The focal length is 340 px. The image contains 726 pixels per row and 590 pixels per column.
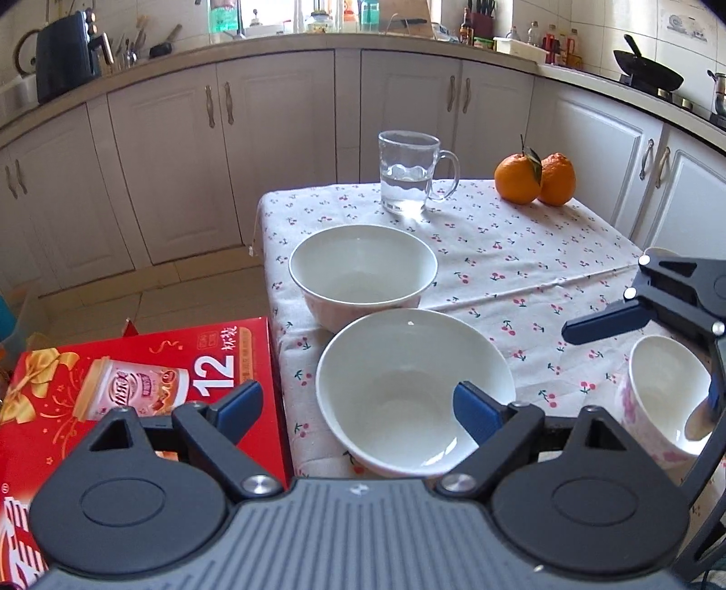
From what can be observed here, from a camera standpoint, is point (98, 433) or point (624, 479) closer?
point (624, 479)

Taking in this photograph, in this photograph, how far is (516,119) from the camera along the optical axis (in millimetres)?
1147

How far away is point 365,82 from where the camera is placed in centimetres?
93.6

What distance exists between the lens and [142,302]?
1125 millimetres

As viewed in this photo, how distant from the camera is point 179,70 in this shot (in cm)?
72.3

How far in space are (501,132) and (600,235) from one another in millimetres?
978

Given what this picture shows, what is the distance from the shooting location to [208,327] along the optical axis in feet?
0.996

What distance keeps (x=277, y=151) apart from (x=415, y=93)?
1.705 feet

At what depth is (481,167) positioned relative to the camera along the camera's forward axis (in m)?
1.276

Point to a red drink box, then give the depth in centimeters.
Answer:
[136,386], 24.6 centimeters

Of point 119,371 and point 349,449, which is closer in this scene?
point 349,449

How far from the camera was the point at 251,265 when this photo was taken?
1.273 m

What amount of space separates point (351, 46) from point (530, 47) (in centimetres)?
79.0

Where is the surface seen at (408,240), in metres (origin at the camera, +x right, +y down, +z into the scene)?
(0.041, -0.054, 0.281)

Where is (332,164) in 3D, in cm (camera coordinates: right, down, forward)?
(-9.4, -49.1, 110.8)

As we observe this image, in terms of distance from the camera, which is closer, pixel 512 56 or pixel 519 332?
pixel 519 332

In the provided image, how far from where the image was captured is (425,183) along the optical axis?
40.8 centimetres

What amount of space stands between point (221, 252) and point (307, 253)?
1.051 metres
